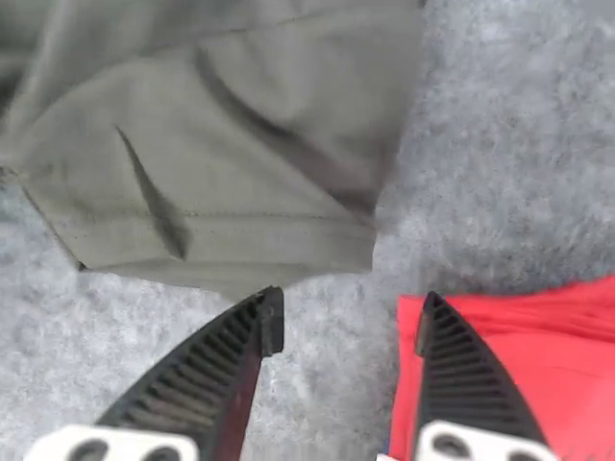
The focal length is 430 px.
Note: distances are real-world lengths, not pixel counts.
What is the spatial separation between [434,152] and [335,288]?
0.244 ft

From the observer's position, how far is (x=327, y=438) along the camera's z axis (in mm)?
234

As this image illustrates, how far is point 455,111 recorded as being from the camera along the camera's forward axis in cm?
17.2

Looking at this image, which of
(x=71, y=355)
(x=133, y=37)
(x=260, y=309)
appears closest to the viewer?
(x=260, y=309)

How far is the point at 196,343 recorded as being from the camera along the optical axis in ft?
0.33

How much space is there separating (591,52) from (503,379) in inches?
5.54

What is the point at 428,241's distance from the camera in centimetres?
19.2

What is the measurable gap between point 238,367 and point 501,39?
0.491ft

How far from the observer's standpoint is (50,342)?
0.679 ft

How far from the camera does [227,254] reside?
17.4 centimetres

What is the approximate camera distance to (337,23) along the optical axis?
0.513 feet

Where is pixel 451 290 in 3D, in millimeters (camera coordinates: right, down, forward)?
(62, 28, 201)

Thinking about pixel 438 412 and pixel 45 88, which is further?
pixel 45 88

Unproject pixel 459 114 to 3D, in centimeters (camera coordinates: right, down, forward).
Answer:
(5.7, -4.6, 17.3)

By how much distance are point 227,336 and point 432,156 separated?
11.5 centimetres

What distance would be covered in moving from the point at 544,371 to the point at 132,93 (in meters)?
0.18

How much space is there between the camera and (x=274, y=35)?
155 mm

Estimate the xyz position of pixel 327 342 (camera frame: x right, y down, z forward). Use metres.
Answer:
(0.005, 0.054, 0.211)

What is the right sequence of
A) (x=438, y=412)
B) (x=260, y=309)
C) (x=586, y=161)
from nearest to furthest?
(x=438, y=412)
(x=260, y=309)
(x=586, y=161)

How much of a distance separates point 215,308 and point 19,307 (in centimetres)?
8.9

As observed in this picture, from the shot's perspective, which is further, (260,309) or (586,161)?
(586,161)

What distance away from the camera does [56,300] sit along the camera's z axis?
0.20 metres
